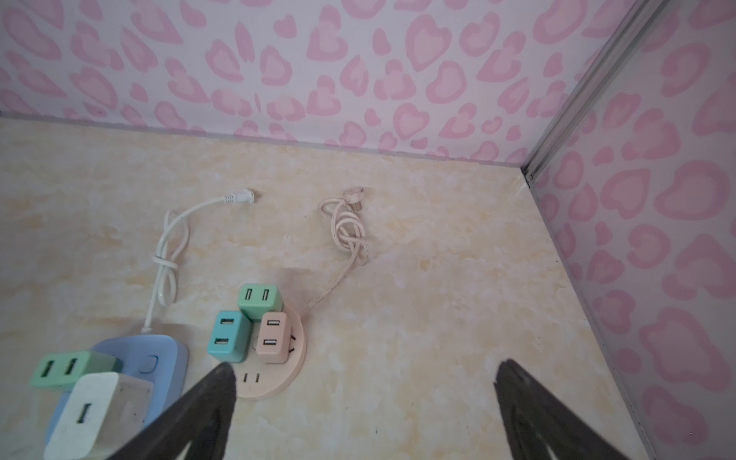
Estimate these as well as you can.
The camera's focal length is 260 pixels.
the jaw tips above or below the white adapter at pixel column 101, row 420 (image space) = above
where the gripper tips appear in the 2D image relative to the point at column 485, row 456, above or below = above
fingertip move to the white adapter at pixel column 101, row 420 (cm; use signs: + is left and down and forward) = +21.1, +13.2, +6.0
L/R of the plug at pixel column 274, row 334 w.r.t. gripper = left
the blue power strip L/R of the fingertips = left
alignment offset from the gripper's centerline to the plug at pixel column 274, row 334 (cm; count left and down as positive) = +8.9, +11.6
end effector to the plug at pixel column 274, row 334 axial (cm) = 12.7
